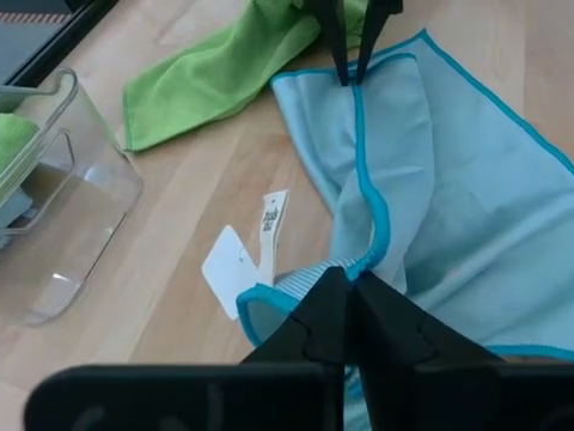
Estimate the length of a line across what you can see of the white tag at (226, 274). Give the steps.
Actual size ~ 3.5 cm
Edge pixels: (209, 285), (251, 260)
Size in pixels = sqrt((251 - 209)**2 + (285 - 260)**2) = 49 px
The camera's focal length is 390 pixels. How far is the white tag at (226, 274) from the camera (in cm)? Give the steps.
Distance = focal length * actual size / size in pixels = 390 * 3.5 / 49 = 27.9 cm
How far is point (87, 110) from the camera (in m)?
0.289
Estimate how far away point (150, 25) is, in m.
0.503
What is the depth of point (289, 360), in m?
0.058
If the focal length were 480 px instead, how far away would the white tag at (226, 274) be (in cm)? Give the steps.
Distance = focal length * actual size / size in pixels = 480 * 3.5 / 49 = 34.3 cm
